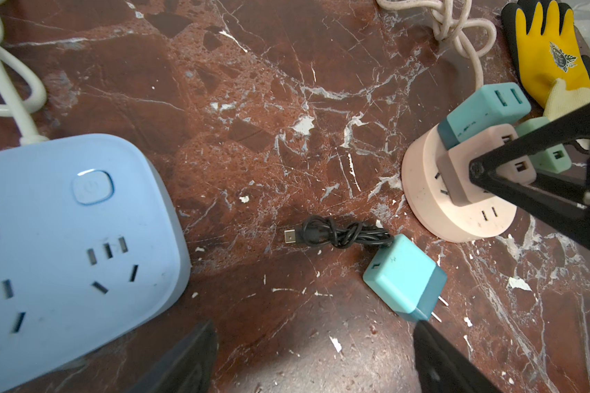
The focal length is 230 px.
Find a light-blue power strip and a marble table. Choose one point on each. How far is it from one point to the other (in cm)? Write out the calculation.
Light-blue power strip: at (75, 247), depth ≈ 10.8 cm
Marble table: at (271, 103), depth ≈ 19.3 cm
Difference in the image plane ≈ 12.3 cm
Depth difference = 19.3 − 10.8 = 8.5 cm
Straight-line distance = √(difference in the image plane² + depth difference²) = √(12.3² + 8.5²) = 15.0 cm
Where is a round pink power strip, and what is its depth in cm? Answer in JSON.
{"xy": [461, 218], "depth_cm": 18.3}
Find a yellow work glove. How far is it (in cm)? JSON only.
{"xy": [547, 57], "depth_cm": 29.3}
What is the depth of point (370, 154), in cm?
20.9
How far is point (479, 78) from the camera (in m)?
0.26
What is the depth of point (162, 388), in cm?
6.3
